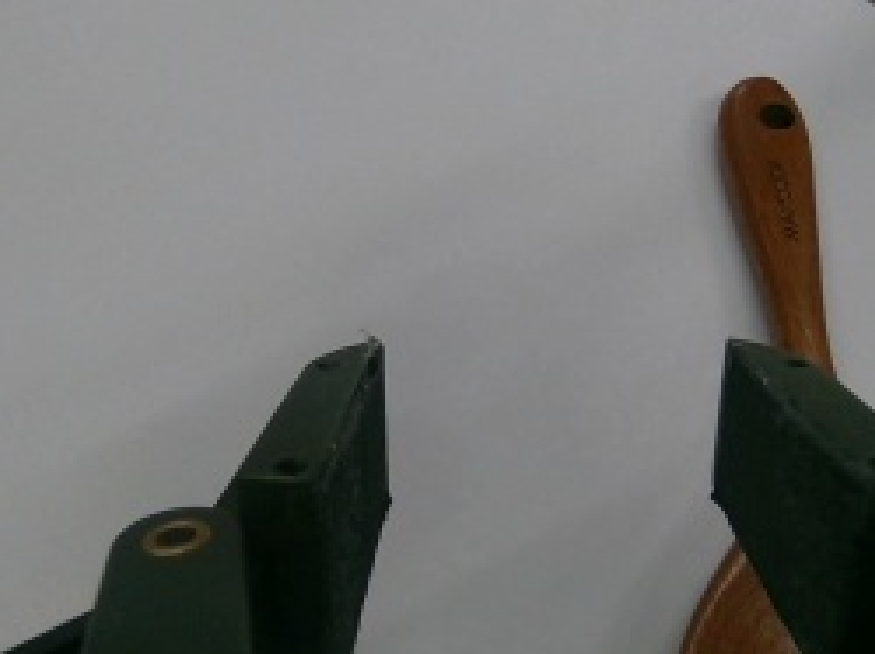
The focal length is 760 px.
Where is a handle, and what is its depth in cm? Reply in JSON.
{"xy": [761, 124], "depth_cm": 20.7}
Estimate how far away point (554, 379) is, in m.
0.19
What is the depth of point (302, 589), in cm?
7.5
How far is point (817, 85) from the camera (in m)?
0.22
